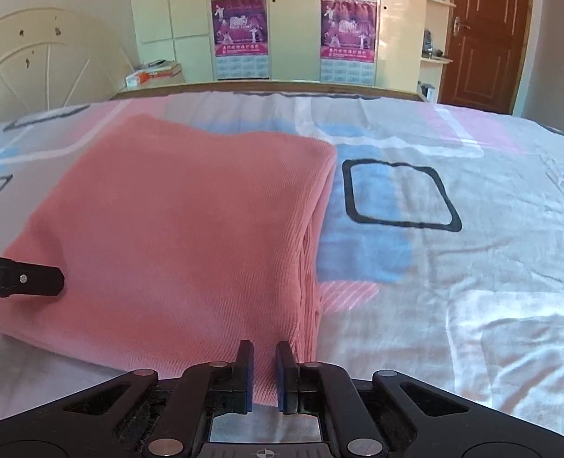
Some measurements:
Question: At what distance from the camera does the brown door at (488,31) appear (m)? Leave out the unit.
Answer: 2.329

Question: Estimate how far from the lens the cream headboard at (16,72) is. (Unit: m) Leave out the unit.
Answer: 1.044

Question: how far is it the bed sheet at (470,317) to the brown door at (488,31)
(Unit: m) Leave out the unit.
Answer: 3.423

Question: What's the camera depth reading for the bed sheet at (470,317) (m)? Leave out the unit.
Answer: 0.193

Question: Say how much deeper pixel (422,129) sits than pixel (80,348). (Unit: m) Leave out the unit.
Answer: 0.274

Question: From where the camera stands, is pixel (454,148) or pixel (86,25) closer?
Answer: pixel (454,148)

Question: Find the distance between pixel (428,355) and the camera. (Unit: m) Leave out the unit.
Answer: 0.175

